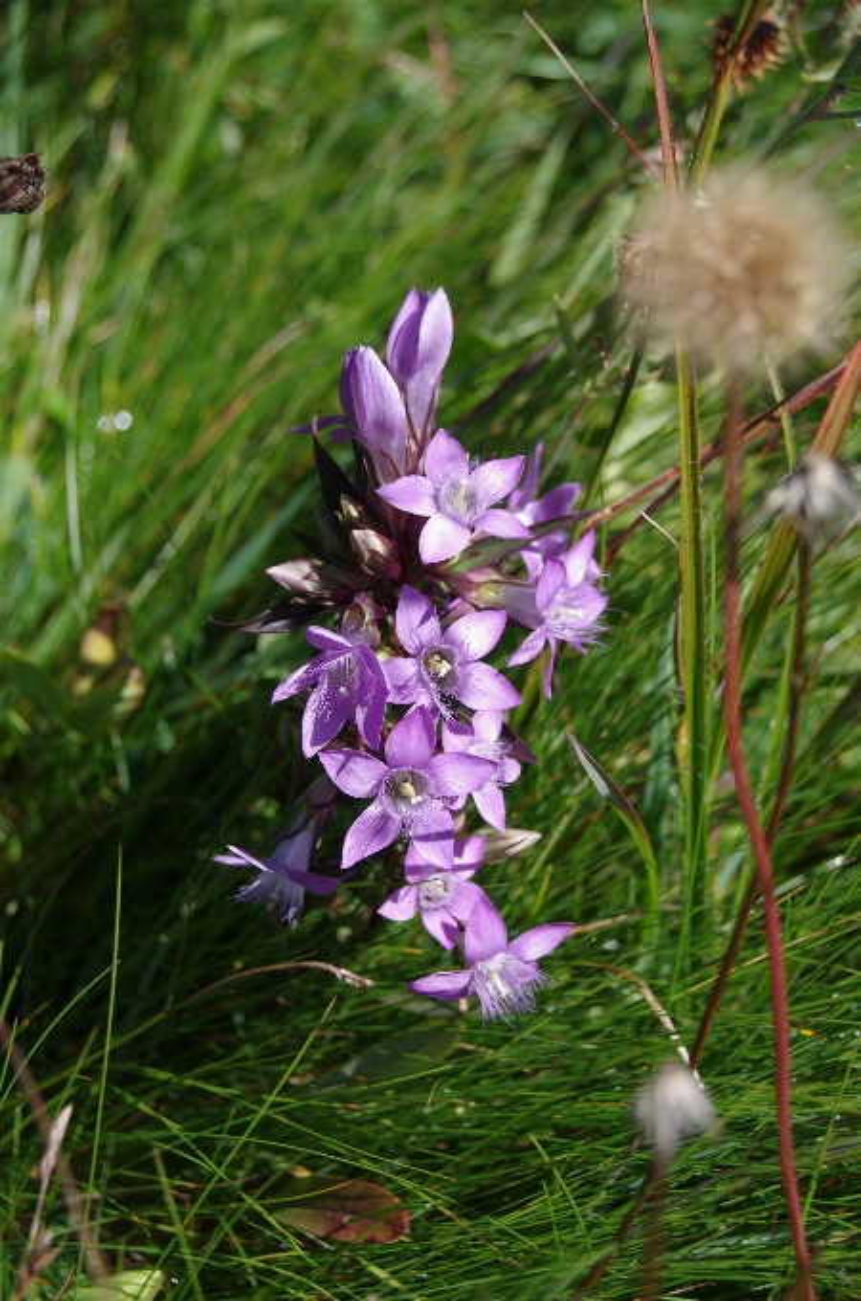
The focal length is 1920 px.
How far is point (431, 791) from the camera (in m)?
0.28
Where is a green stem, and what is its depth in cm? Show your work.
Location: (693, 647)
Edges: (682, 343), (682, 969)
Size in pixels = 969 - 343 = 626 px
Physical size ~ 9.6 cm
Depth = focal length * physical size / size in pixels = 1920 * 9.6 / 626 = 29.4 cm
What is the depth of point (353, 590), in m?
0.29
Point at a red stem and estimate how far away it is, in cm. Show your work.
Location: (762, 859)
Edges: (731, 400), (808, 1296)
Size in pixels = sqrt((808 - 731)**2 + (1296 - 400)**2) = 899 px
Physical size ~ 10.7 cm
Depth = focal length * physical size / size in pixels = 1920 * 10.7 / 899 = 22.9 cm
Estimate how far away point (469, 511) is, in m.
0.28
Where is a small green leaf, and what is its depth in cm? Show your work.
Location: (624, 815)
Edges: (569, 733), (657, 915)
Size in pixels = sqrt((657 - 569)**2 + (915 - 733)**2) = 202 px
Physical size ~ 3.1 cm
Depth = focal length * physical size / size in pixels = 1920 * 3.1 / 202 = 29.5 cm
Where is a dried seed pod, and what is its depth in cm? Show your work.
Location: (745, 266)
Edges: (651, 242), (838, 291)
Size in pixels = sqrt((838 - 651)**2 + (291 - 242)**2) = 193 px
Physical size ~ 2.2 cm
Depth = focal length * physical size / size in pixels = 1920 * 2.2 / 193 = 21.9 cm
